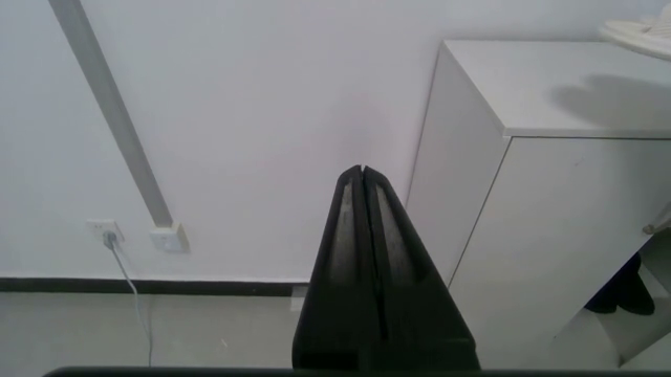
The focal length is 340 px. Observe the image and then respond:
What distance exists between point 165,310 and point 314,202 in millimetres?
565

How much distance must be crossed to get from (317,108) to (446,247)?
0.312 meters

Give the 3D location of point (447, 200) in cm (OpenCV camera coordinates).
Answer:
(16.1, 1.1, 49.0)

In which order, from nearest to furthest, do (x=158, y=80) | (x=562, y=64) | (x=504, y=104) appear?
(x=504, y=104) < (x=562, y=64) < (x=158, y=80)

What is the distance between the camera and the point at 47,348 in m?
0.892

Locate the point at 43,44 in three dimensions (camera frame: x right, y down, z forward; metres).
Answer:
(-0.447, -0.229, 0.531)

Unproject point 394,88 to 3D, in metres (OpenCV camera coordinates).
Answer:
(0.101, -0.173, 0.571)

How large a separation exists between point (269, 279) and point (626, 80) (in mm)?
838

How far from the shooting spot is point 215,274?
3.069ft

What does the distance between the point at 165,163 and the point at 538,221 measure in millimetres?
642

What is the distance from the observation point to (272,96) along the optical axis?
0.583 metres

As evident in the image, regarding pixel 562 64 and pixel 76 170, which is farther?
pixel 76 170

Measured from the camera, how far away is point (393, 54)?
53.8 cm

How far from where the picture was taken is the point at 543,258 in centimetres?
44.9

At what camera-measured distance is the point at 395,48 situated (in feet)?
1.748

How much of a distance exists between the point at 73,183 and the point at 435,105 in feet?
2.421

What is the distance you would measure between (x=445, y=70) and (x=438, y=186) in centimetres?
16.9

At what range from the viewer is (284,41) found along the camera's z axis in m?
0.525

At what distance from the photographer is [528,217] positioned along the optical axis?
39.1 cm

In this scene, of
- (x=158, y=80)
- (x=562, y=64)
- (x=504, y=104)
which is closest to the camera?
(x=504, y=104)

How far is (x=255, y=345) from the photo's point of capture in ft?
2.945

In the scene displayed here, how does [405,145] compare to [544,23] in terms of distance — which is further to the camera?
[405,145]

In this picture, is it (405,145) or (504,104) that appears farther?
(405,145)
